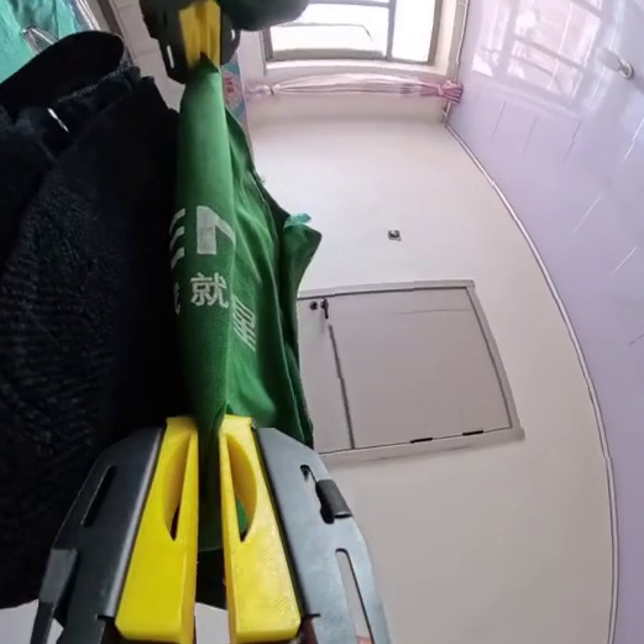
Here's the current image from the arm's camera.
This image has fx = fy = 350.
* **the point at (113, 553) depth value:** 0.051 metres.
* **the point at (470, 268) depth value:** 2.763 metres.
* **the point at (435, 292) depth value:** 2.613 metres.
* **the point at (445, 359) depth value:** 2.328 metres.
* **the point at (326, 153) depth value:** 3.455 metres.
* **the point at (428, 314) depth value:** 2.503 metres.
